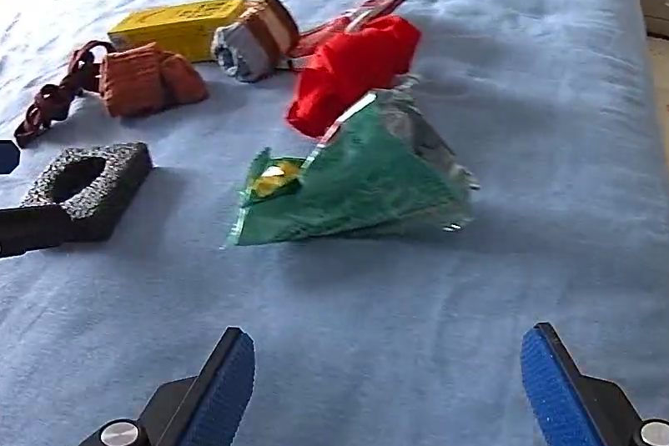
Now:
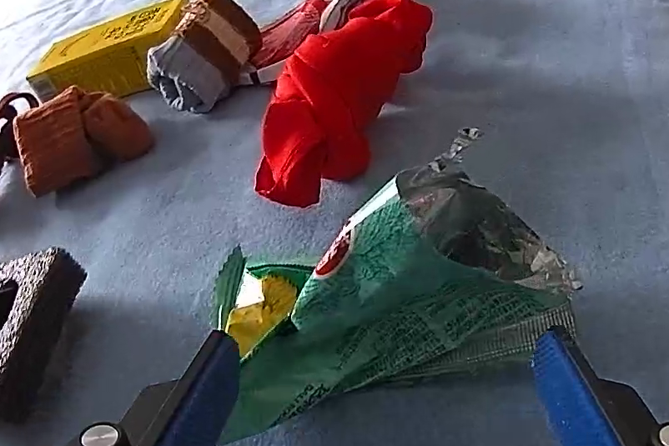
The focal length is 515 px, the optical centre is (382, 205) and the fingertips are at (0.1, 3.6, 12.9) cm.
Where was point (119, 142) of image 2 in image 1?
[182, 89]
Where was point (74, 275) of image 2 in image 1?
[147, 162]
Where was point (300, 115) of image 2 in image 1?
[323, 79]
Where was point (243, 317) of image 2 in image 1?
[265, 180]
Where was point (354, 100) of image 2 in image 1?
[361, 81]
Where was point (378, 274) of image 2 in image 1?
[355, 144]
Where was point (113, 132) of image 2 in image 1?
[180, 81]
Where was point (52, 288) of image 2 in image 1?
[133, 166]
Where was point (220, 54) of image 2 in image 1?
[269, 42]
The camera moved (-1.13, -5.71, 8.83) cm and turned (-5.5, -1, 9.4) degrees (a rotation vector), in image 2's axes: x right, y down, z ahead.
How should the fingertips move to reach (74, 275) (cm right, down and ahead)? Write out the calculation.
Match in image 1: (147, 162)
Lens distortion: too large to triangulate
Depth ≈ 16.9 cm
Right of the camera ≈ -11.7 cm
Down from the camera ≈ 2.7 cm
From the fingertips = (right, down, depth) − fingertips = (-11.7, 2.7, 16.9) − (0.1, 3.6, 12.9) = (-11.8, -0.9, 4.0) cm
Would closing now pinch that exact spot? no
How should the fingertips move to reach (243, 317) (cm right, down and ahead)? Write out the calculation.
Match in image 1: (265, 180)
Lens distortion: small
Corrected for the turn = (265, 180) rotated by (5.5, 1, -9.4) degrees = (267, 149)
Disparity in y = 149 − 317 = -168 px
Pixels from centre = 149 − 205 = -56 px
Depth = (focal length × move down − pixels from centre × move ahead) ÷ disparity = (515 × (-5.71) − (-56) × 8.83) ÷ (-168) = (-2940.65 − (-494.48)) ÷ (-168) = -2446.17 ÷ (-168) = 14.6 cm
Right of the camera ≈ -4.1 cm
Down from the camera ≈ 3.3 cm
From the fingertips = (right, down, depth) − fingertips = (-4.1, 3.3, 14.6) − (0.1, 3.6, 12.9) = (-4.2, -0.3, 1.7) cm
Would closing now pinch that exact spot? no
